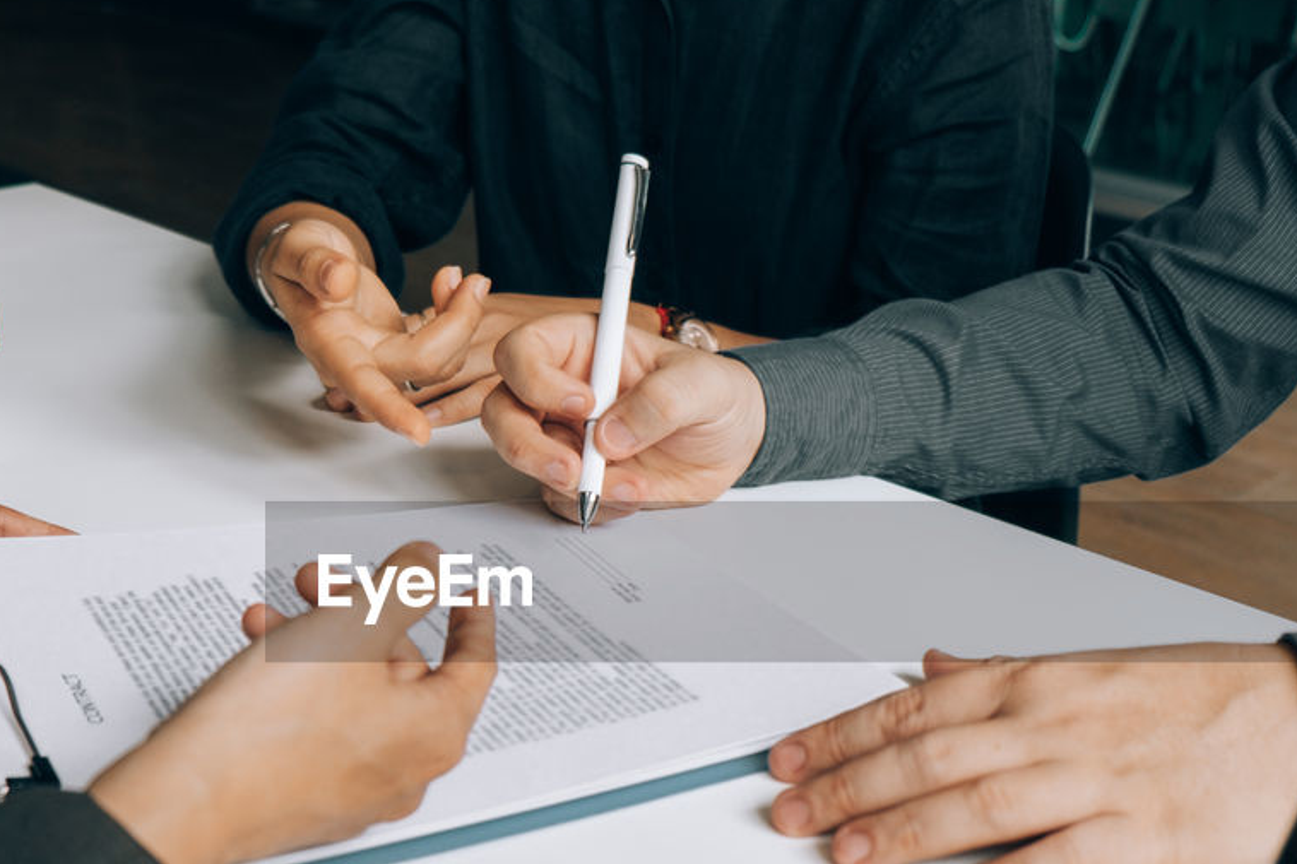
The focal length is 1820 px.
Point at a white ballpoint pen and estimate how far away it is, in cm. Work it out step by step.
Pixel: (610, 324)
Endpoints: (584, 529), (635, 156)
Apparent size = √((635 − 584)² + (529 − 156)²) = 376 px
Actual size ≈ 13.1 cm
Distance from the camera = focal length × actual size ÷ apparent size = 1820 × 13.1 ÷ 376 = 63.4 cm
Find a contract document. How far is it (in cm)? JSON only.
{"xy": [180, 601], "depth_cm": 57.8}
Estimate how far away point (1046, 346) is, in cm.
77.9
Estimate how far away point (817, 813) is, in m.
0.51
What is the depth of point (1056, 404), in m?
0.78
